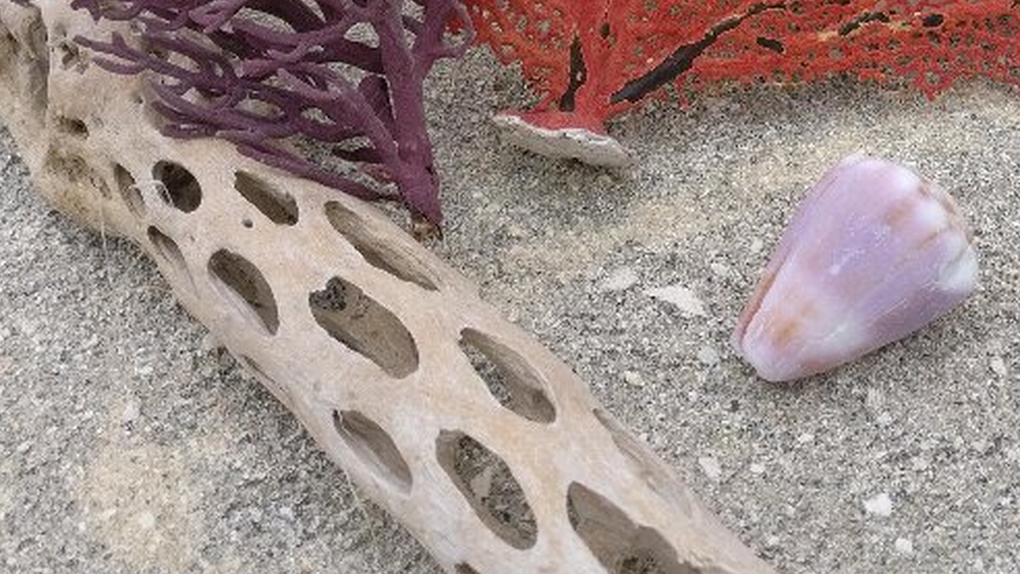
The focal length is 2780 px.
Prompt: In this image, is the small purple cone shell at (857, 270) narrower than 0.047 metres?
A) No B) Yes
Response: B

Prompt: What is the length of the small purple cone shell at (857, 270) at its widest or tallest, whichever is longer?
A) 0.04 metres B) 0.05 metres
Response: A

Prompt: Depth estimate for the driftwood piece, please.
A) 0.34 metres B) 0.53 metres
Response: A

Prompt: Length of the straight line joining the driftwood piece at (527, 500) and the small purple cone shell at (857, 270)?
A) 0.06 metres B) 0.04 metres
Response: A

